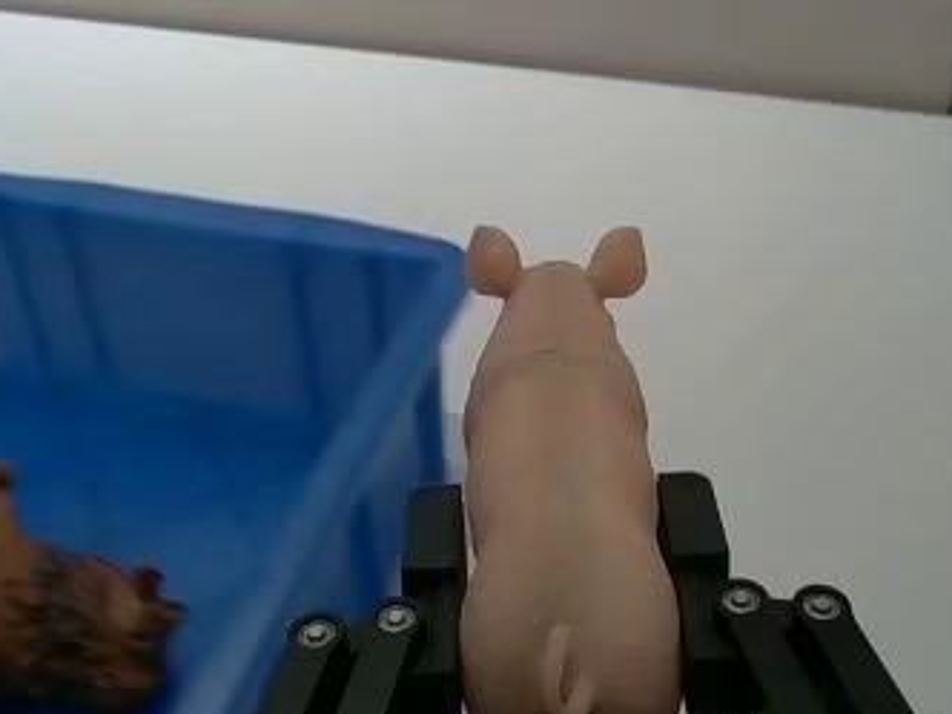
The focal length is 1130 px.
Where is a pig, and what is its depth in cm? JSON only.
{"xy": [569, 609], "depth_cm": 14.5}
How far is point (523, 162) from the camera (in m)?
0.49
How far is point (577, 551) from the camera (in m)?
0.15
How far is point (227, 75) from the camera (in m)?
0.56
